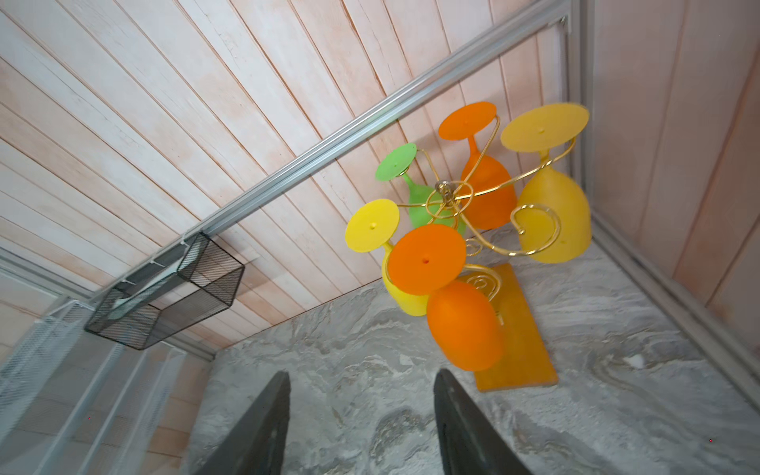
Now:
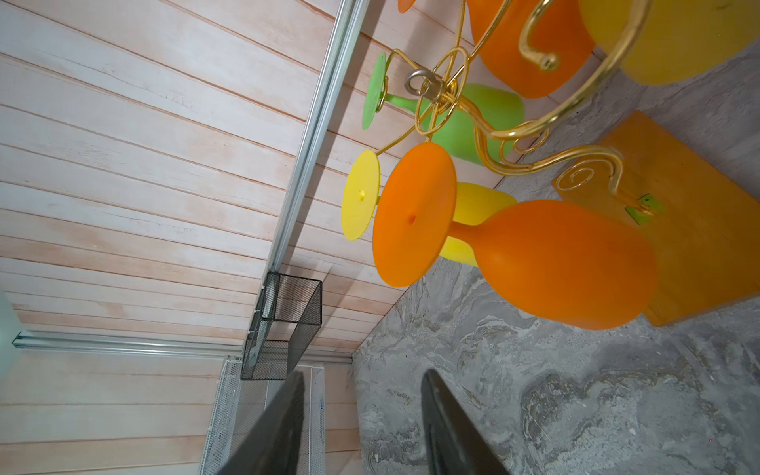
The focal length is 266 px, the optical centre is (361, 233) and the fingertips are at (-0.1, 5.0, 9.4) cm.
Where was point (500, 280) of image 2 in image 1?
[440, 319]
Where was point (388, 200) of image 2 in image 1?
[409, 241]
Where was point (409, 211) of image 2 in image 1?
[426, 255]
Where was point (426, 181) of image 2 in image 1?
[446, 247]
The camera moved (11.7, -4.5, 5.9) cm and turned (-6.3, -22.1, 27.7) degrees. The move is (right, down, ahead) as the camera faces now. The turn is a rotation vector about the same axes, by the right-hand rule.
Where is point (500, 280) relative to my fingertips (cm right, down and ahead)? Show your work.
Match in image 1: (440, 319)
Lens distortion: small
Without the rotation = (440, 319) rotated by (6.3, 22.1, -27.7) degrees = (600, 221)
Disparity in x = 600 - 500 = 100 px
Pixels from centre = 600 - 361 = 239 px
Depth = (focal length * move right - pixels from centre * move ahead) / disparity = (266 * 11.7 - 239 * 5.9) / 100 = (3112.2 - 1410.1) / 100 = 1702.1 / 100 = 17.0 cm
Right of the camera: about 9.0 cm
Down from the camera: about 2.8 cm
Offset = (right, down, depth) - fingertips = (9.0, 2.8, 17.0) - (-0.1, 5.0, 9.4) = (9.1, -2.2, 7.6) cm
Between the fingers? no
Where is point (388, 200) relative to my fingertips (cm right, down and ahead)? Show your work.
Match in image 1: (409, 241)
Lens distortion: small
Without the rotation = (409, 241) rotated by (6.3, 22.1, -27.7) degrees = (516, 157)
Disparity in x = 516 - 388 = 128 px
Pixels from centre = 516 - 361 = 155 px
Depth = (focal length * move right - pixels from centre * move ahead) / disparity = (266 * 11.7 - 155 * 5.9) / 128 = (3112.2 - 914.5) / 128 = 2197.7 / 128 = 17.2 cm
Right of the camera = (x - centre x) * depth / focal length = (388 - 361) * 17.2 / 266 = 1.7 cm
Down from the camera = (y - centre y) * depth / focal length = (200 - 233) * 17.2 / 266 = -2.1 cm
Offset = (right, down, depth) - fingertips = (1.7, -2.1, 17.2) - (-0.1, 5.0, 9.4) = (1.8, -7.1, 7.8) cm
Between the fingers? no
